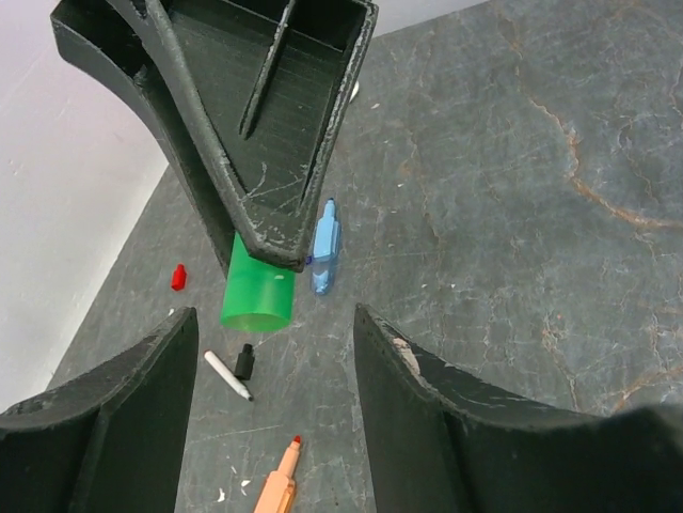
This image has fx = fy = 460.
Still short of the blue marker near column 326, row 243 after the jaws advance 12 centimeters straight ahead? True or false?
true

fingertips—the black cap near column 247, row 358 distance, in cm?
about 30.4 centimeters

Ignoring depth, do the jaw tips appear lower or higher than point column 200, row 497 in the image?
higher

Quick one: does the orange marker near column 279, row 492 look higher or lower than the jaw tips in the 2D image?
lower

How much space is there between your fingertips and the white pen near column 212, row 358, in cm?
about 33.4 centimeters

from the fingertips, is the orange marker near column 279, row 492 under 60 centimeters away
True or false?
true

